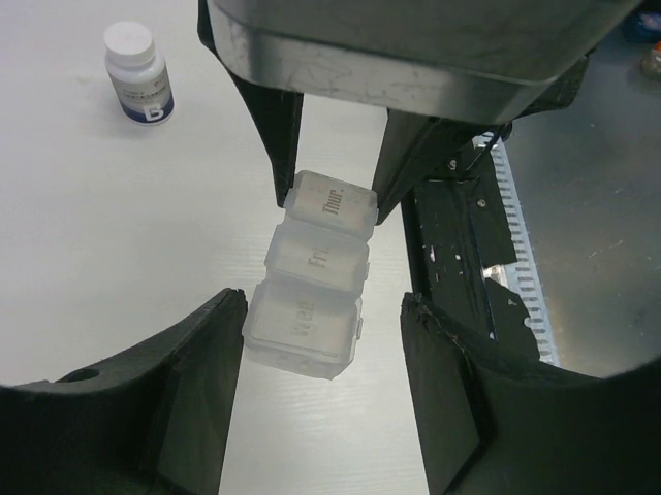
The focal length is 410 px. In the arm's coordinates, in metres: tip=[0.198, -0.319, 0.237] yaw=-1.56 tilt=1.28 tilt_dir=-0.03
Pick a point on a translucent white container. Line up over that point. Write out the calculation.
Translucent white container: at (326, 258)
Spot straight below the gripper: (322, 299)
Error right in the picture ≈ 0.004 m
Error up in the picture ≈ 0.022 m
Picture right, in the arm's axes = (cos(yaw), sin(yaw)) = (cos(-1.56), sin(-1.56)) = (0.011, -1.000)
Picture up, in the arm's axes = (-sin(yaw), cos(yaw)) = (1.000, 0.011)
Move = error right × picture right + error up × picture up = 0.004 × (0.011, -1.000) + 0.022 × (1.000, 0.011) = (0.022, -0.004) m
Target = tip + move = (0.198, -0.319) + (0.022, -0.004) = (0.220, -0.323) m
Distance to move = √(0.022² + (-0.004)²) = 0.022 m
Lined up to begin with (within 0.02 m)? 0.022 ≥ 0.02, so no
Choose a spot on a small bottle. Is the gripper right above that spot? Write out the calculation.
Small bottle: at (136, 67)
Spot straight below the gripper: (322, 299)
Error right in the picture ≈ -0.142 m
Error up in the picture ≈ 0.239 m
Picture right, in the arm's axes = (cos(yaw), sin(yaw)) = (cos(-1.56), sin(-1.56)) = (0.011, -1.000)
Picture up, in the arm's axes = (-sin(yaw), cos(yaw)) = (1.000, 0.011)
Move = error right × picture right + error up × picture up = -0.142 × (0.011, -1.000) + 0.239 × (1.000, 0.011) = (0.237, 0.145) m
Target = tip + move = (0.198, -0.319) + (0.237, 0.145) = (0.435, -0.174) m
Distance to move = √(0.237² + 0.145²) = 0.278 m
Lined up (within 0.02 m)? 0.278 ≥ 0.02, so no
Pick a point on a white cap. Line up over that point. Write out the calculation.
White cap: at (129, 40)
Spot straight below the gripper: (322, 299)
Error right in the picture ≈ -0.147 m
Error up in the picture ≈ 0.254 m
Picture right, in the arm's axes = (cos(yaw), sin(yaw)) = (cos(-1.56), sin(-1.56)) = (0.011, -1.000)
Picture up, in the arm's axes = (-sin(yaw), cos(yaw)) = (1.000, 0.011)
Move = error right × picture right + error up × picture up = -0.147 × (0.011, -1.000) + 0.254 × (1.000, 0.011) = (0.252, 0.150) m
Target = tip + move = (0.198, -0.319) + (0.252, 0.150) = (0.450, -0.169) m
Distance to move = √(0.252² + 0.150²) = 0.293 m
Lined up to begin with (within 0.02 m)? 0.293 ≥ 0.02, so no
